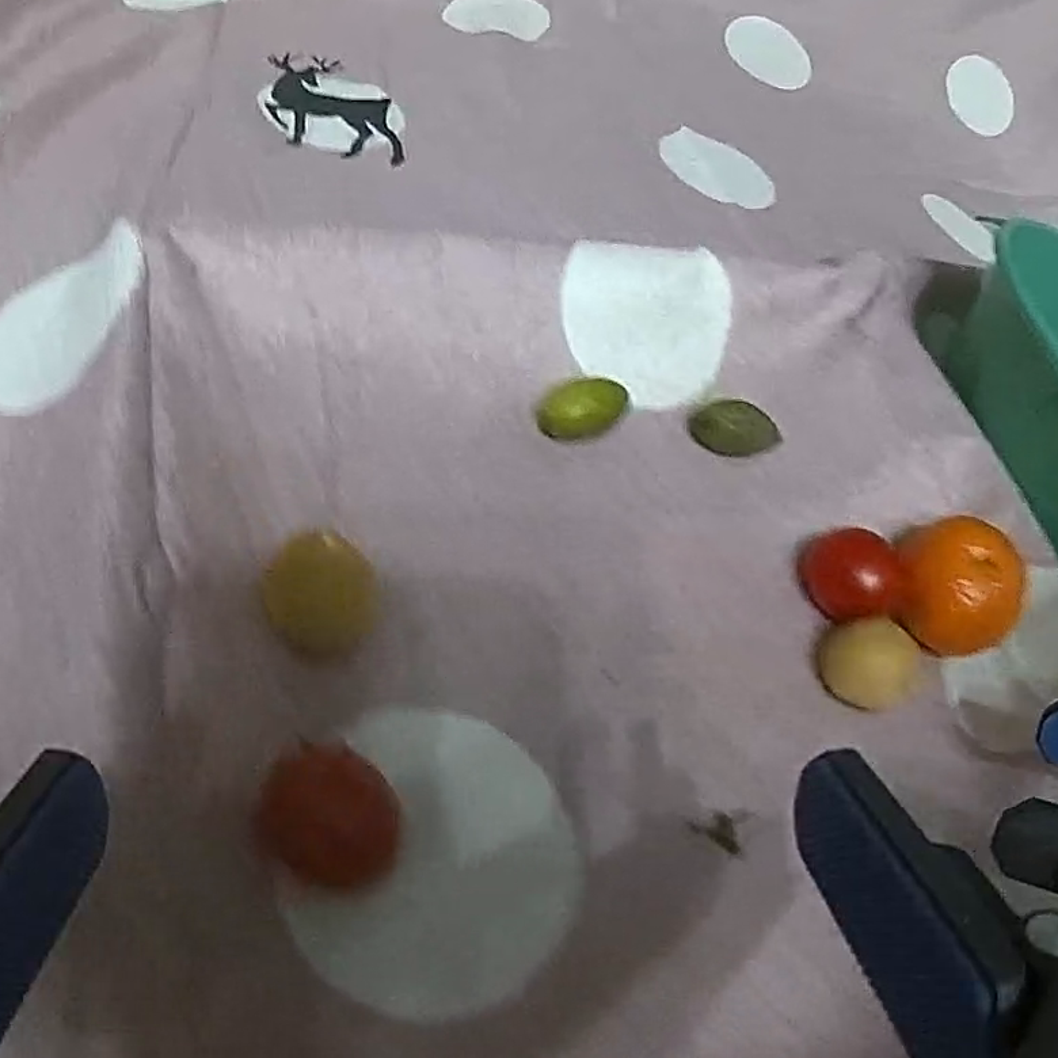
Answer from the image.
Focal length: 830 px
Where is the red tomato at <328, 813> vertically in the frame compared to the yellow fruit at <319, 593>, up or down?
down
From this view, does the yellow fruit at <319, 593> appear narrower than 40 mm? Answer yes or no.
yes
